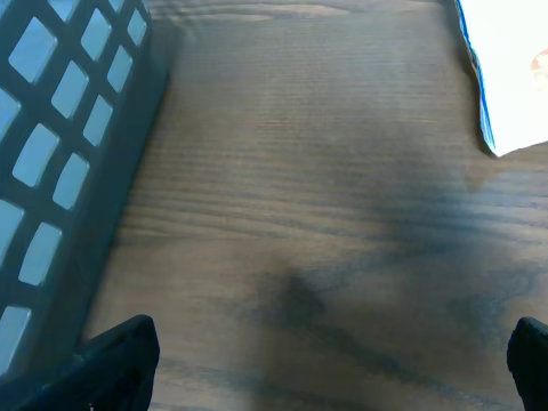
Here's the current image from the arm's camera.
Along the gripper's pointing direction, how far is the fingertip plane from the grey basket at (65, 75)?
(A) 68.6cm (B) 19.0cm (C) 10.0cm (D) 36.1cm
(C) 10.0cm

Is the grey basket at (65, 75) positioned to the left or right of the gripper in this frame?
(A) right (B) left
(B) left

